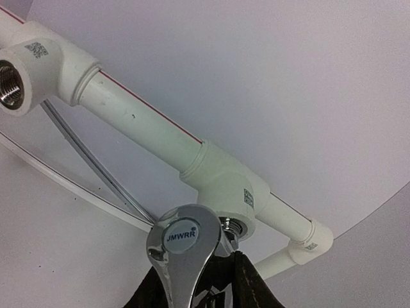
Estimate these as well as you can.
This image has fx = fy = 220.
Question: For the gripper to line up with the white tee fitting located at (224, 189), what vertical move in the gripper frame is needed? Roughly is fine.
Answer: 7 mm up

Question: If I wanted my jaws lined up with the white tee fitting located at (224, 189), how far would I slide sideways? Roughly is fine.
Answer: 13 mm right

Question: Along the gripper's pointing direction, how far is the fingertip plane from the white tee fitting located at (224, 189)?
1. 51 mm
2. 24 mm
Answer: 1

